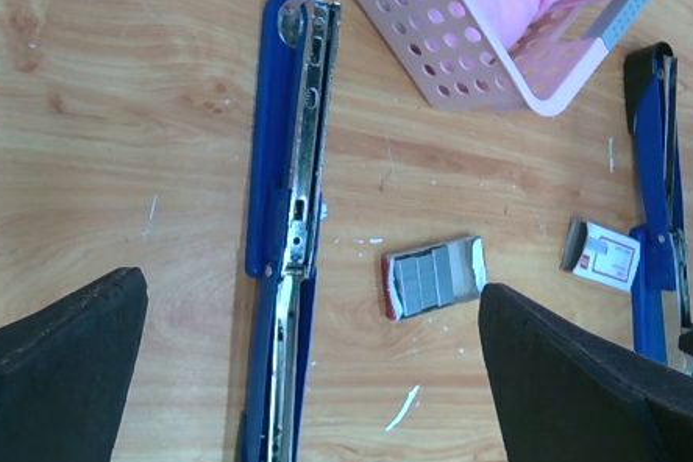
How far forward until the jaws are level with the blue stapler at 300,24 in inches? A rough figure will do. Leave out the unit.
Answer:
7
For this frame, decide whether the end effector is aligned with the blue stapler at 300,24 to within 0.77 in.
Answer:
no
